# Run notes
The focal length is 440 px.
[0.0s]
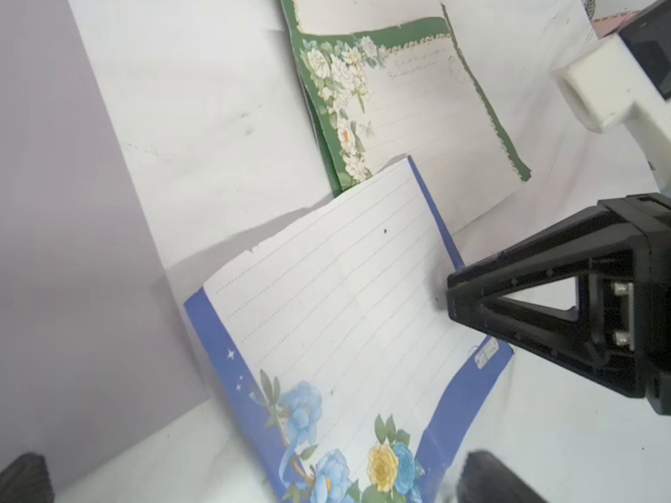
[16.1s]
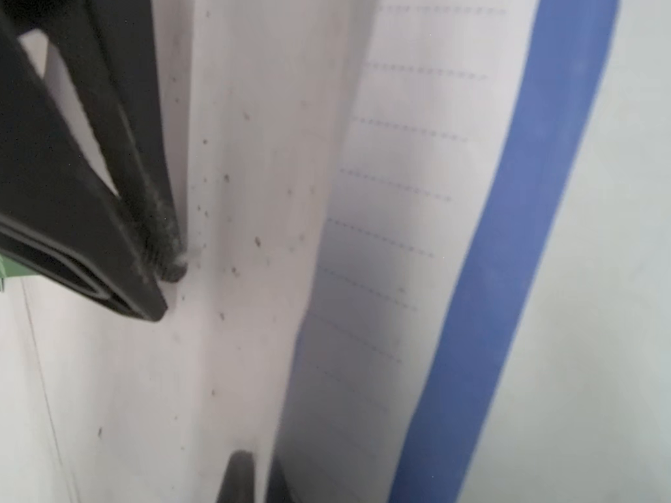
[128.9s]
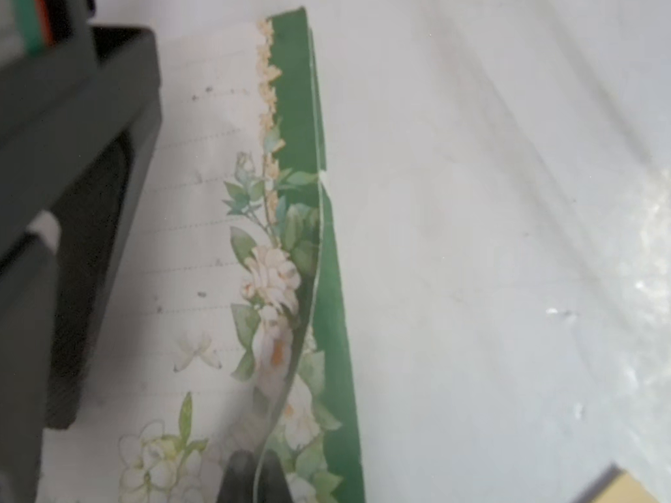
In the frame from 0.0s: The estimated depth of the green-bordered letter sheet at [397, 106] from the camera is 26.6 cm.
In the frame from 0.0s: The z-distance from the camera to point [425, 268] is 24.5 cm.
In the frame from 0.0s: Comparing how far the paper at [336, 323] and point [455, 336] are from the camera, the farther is point [455, 336].
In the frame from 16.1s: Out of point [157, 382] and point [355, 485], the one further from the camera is point [157, 382].
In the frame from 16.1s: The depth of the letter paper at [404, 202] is 8.4 cm.
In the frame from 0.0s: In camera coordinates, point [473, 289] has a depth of 22.5 cm.
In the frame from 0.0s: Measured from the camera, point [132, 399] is 13.3 cm away.
